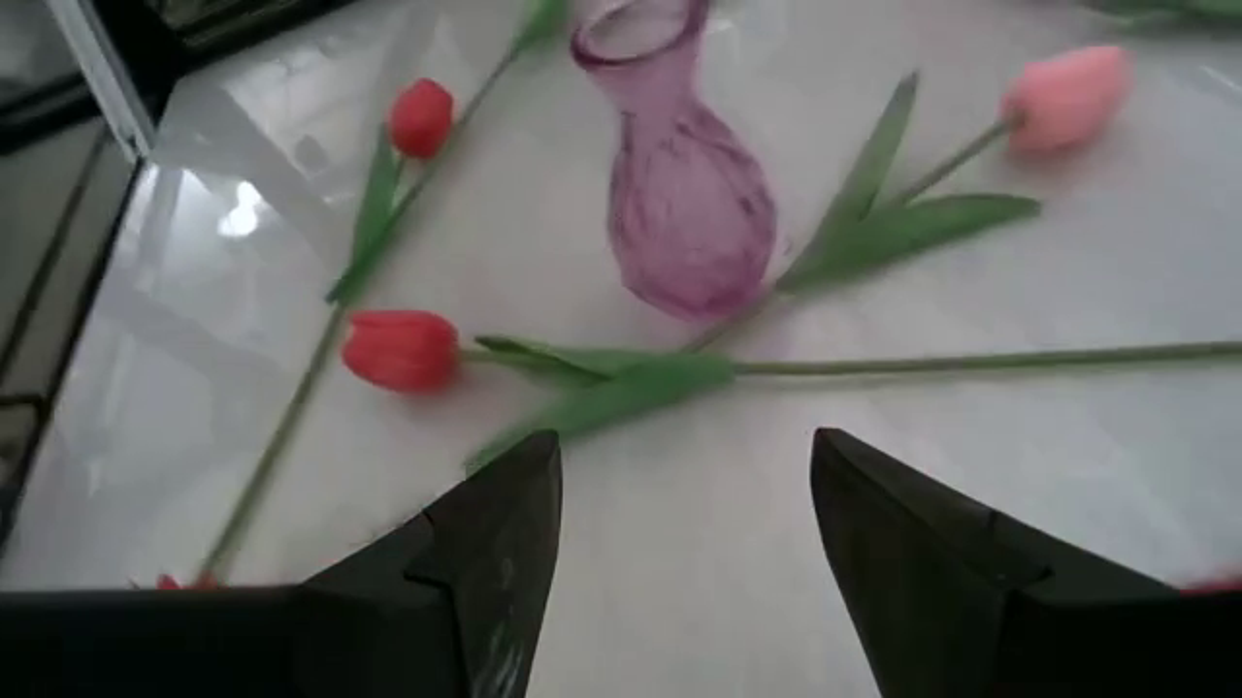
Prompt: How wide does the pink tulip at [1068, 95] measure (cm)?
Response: About 4.3 cm, judging by the image.

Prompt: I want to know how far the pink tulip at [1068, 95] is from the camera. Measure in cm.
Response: That's 22.5 cm.

